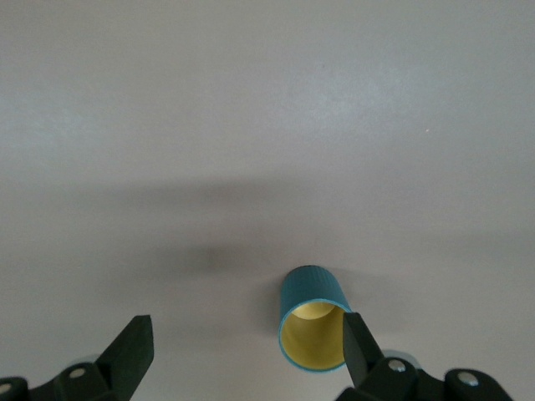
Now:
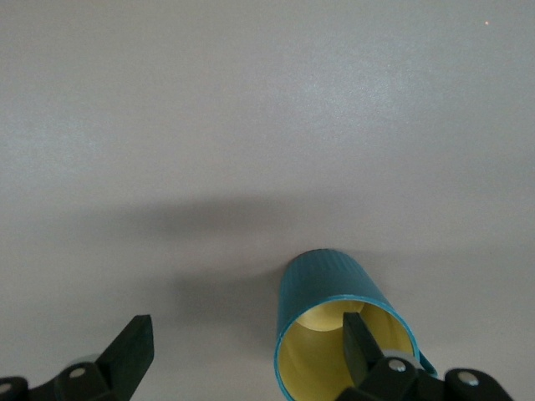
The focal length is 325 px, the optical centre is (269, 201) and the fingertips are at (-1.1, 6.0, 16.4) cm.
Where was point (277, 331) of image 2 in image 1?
[280, 317]
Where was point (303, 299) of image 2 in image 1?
[296, 299]
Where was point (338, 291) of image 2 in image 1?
[319, 296]
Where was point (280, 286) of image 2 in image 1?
[280, 289]
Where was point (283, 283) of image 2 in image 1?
[282, 287]
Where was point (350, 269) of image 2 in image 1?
[329, 281]
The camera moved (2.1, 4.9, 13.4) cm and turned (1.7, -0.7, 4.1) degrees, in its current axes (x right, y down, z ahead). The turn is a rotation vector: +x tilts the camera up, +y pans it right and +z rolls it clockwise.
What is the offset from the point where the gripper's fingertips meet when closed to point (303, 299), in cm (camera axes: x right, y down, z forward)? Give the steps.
In image 1: (296, 299)
Lens distortion: small
Without the rotation = (296, 299) rotated by (-1.7, 0.7, -4.1) degrees = (308, 307)
Disparity in y = 307 - 299 = 8 px, too small to triangulate
Estimated depth: about 18.5 cm
Right of the camera = (x - centre x) * depth / focal length = (303 - 269) * 18.5 / 325 = 1.9 cm
Down from the camera = (y - centre y) * depth / focal length = (299 - 201) * 18.5 / 325 = 5.6 cm
Offset = (right, down, depth) - fingertips = (1.9, 5.6, 18.5) - (-1.1, 6.0, 16.4) = (3.0, -0.4, 2.1) cm
Would closing now pinch that exact spot? no
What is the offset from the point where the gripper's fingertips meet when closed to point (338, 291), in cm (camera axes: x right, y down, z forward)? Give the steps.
In image 1: (319, 296)
Lens distortion: small
Without the rotation = (319, 296) rotated by (-1.7, 0.7, -4.1) degrees = (331, 303)
Disparity in y = 303 - 291 = 12 px
Pixels from centre = 303 - 201 = 102 px
Depth = (focal length * move down - pixels from centre * move ahead) / disparity = (325 * 4.9 - 102 * 13.4) / 12 = (1592.5 - 1366.8) / 12 = 225.7 / 12 = 18.8 cm
Right of the camera = (x - centre x) * depth / focal length = (338 - 269) * 18.8 / 325 = 4.0 cm
Down from the camera = (y - centre y) * depth / focal length = (291 - 201) * 18.8 / 325 = 5.2 cm
Offset = (right, down, depth) - fingertips = (4.0, 5.2, 18.8) - (-1.1, 6.0, 16.4) = (5.1, -0.8, 2.4) cm
Would closing now pinch that exact spot? no
